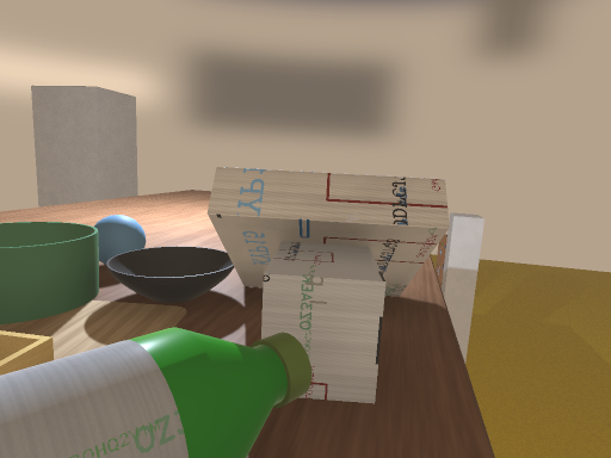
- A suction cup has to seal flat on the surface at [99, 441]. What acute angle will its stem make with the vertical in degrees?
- 47°.
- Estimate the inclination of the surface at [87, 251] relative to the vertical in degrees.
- 0°.
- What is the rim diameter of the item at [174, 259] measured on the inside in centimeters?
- 10.6 centimetres.
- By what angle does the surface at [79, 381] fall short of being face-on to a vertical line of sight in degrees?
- 14°.
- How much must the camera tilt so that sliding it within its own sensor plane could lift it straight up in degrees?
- 10°.
